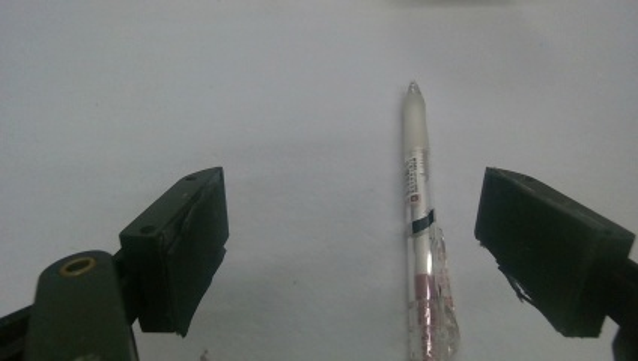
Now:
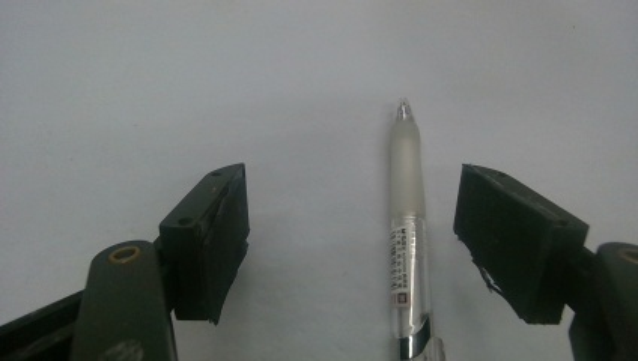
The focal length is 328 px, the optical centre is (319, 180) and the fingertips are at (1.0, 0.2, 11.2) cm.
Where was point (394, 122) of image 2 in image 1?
[406, 95]
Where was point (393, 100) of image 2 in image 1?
[404, 82]
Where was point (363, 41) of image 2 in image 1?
[380, 42]
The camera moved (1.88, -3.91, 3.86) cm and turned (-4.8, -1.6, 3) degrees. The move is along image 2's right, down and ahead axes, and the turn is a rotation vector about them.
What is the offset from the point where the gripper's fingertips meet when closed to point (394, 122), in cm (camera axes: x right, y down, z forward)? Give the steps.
Match in image 1: (406, 95)
Lens distortion: small
With the camera's turn undone = (406, 95) rotated by (4.8, 1.6, -3) degrees = (413, 59)
Parallax in y = 59 - 122 = -63 px
Pixels from centre = 59 - 180 = -121 px
Depth = (focal length * move down - pixels from centre * move ahead) / parallax = (328 * (-3.91) - (-121) * 3.86) / (-63) = (-1282.48 - (-467.06)) / (-63) = -815.42 / (-63) = 12.9 cm
Right of the camera = (x - centre x) * depth / focal length = (394 - 319) * 12.9 / 328 = 2.9 cm
Down from the camera = (y - centre y) * depth / focal length = (122 - 180) * 12.9 / 328 = -2.3 cm
From the fingertips = (right, down, depth) - fingertips = (2.9, -2.3, 12.9) - (1.0, 0.2, 11.2) = (1.9, -2.5, 1.7) cm
If I closed now, would that point be between the fingertips? no
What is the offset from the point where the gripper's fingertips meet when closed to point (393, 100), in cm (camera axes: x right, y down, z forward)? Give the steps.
Match in image 1: (404, 82)
Lens distortion: small
With the camera's turn undone = (404, 82) rotated by (4.8, 1.6, -3) degrees = (410, 46)
Parallax in y = 46 - 100 = -54 px
Pixels from centre = 46 - 180 = -134 px
Depth = (focal length * move down - pixels from centre * move ahead) / parallax = (328 * (-3.91) - (-134) * 3.86) / (-54) = (-1282.48 - (-517.24)) / (-54) = -765.24 / (-54) = 14.2 cm
Right of the camera = (x - centre x) * depth / focal length = (393 - 319) * 14.2 / 328 = 3.2 cm
Down from the camera = (y - centre y) * depth / focal length = (100 - 180) * 14.2 / 328 = -3.5 cm
From the fingertips = (right, down, depth) - fingertips = (3.2, -3.5, 14.2) - (1.0, 0.2, 11.2) = (2.2, -3.7, 3.0) cm
If I closed now, would that point be between the fingertips? no
